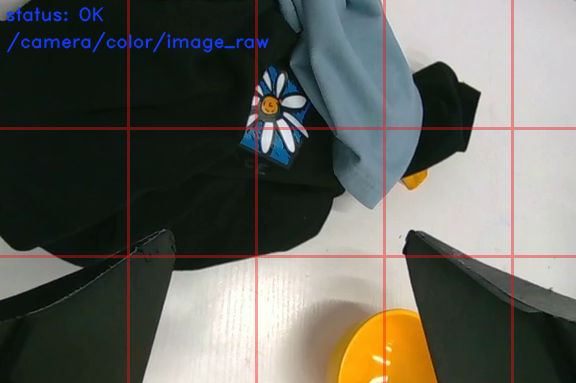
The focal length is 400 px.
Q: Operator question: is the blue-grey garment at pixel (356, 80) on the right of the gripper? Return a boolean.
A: True
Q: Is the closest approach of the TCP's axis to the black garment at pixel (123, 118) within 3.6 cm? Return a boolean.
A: False
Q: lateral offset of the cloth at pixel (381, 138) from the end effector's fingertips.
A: Right 7.4 cm.
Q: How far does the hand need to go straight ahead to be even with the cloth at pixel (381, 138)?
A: 15.6 cm.
